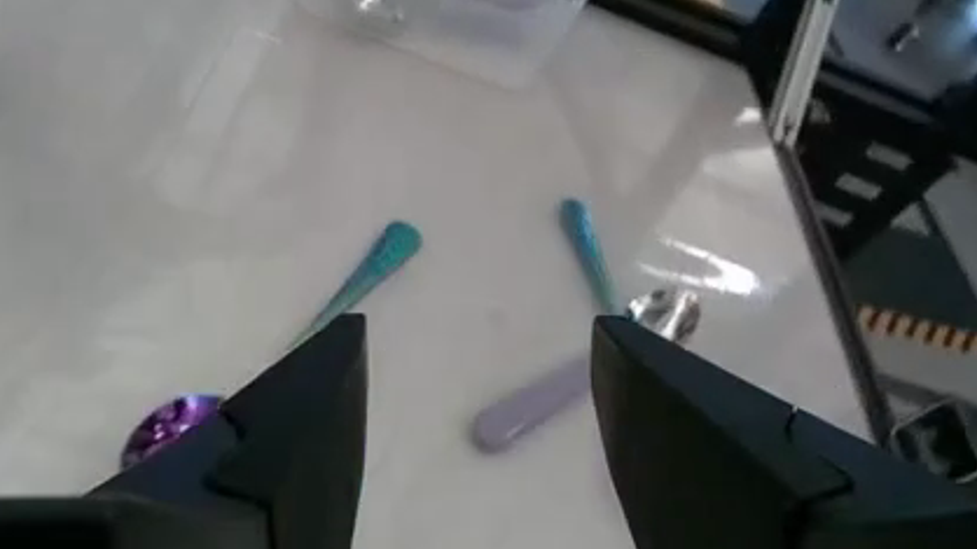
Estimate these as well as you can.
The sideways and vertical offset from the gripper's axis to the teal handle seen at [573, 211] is 9.2 cm right and 10.7 cm down.
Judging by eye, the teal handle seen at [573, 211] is 48.5 cm from the camera.
